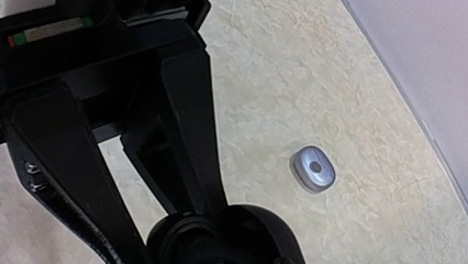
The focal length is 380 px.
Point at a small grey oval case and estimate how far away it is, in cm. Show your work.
Pixel: (311, 165)
Edge pixels: (300, 150), (326, 188)
Size in the image = √((326 - 300)² + (188 - 150)²) = 46 px
True size ≈ 6.1 cm
Distance = focal length × true size / size in the image = 380 × 6.1 / 46 = 50.4 cm
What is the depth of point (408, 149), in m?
0.59
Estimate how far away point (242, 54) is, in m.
0.57
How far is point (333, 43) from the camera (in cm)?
67.6
